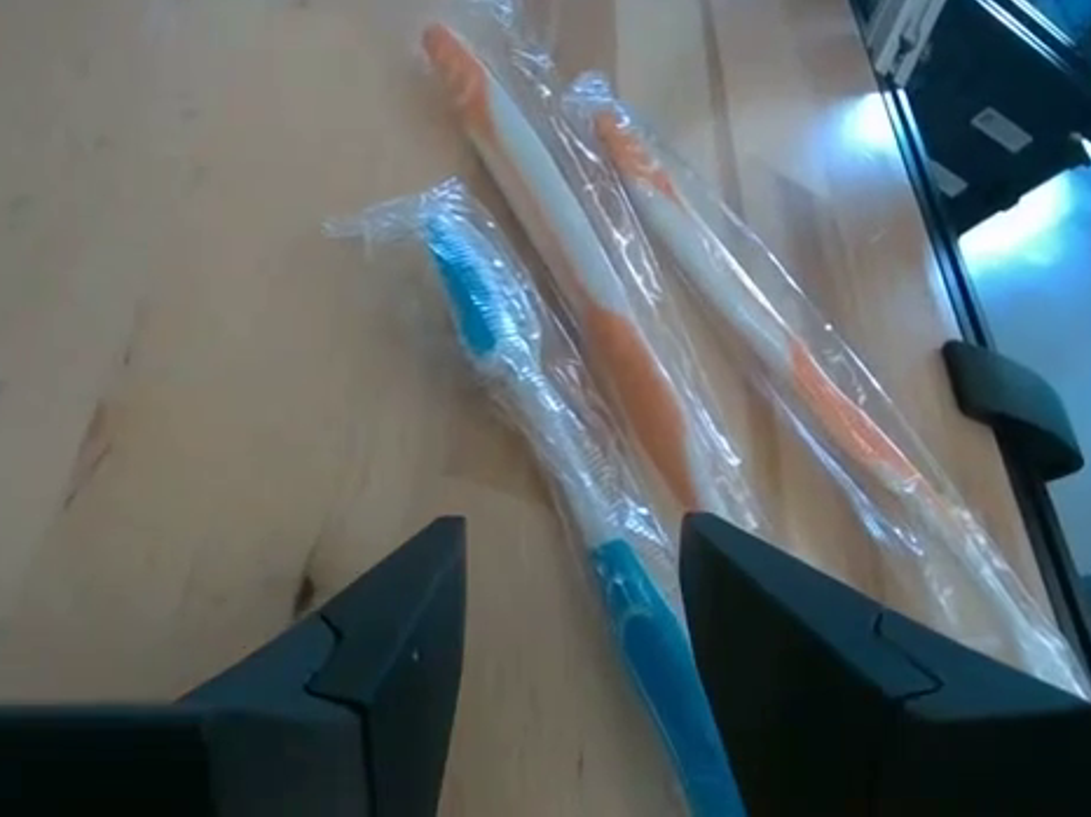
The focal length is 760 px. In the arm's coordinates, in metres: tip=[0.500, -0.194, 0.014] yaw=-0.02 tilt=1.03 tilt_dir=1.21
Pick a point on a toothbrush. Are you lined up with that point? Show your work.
Toothbrush: pixel (495, 303)
Going straight down, the gripper lands at: (516, 578)
Gap right in the picture ≈ -0.010 m
Gap up in the picture ≈ 0.046 m
Picture right, in the arm's axes = (cos(yaw), sin(yaw)) = (cos(-0.02), sin(-0.02)) = (1.000, -0.020)
Picture up, in the arm's axes = (-sin(yaw), cos(yaw)) = (0.020, 1.000)
Move = gap right * picture right + gap up * picture up = -0.010 * (1.000, -0.020) + 0.046 * (0.020, 1.000) = (-0.009, 0.046) m
New position = tip + move = (0.500, -0.194) + (-0.009, 0.046) = (0.491, -0.148) m
Distance to move = sqrt((-0.009)^2 + 0.046^2) = 0.047 m
Lined up (within 0.02 m)? 0.047 >= 0.02, so no
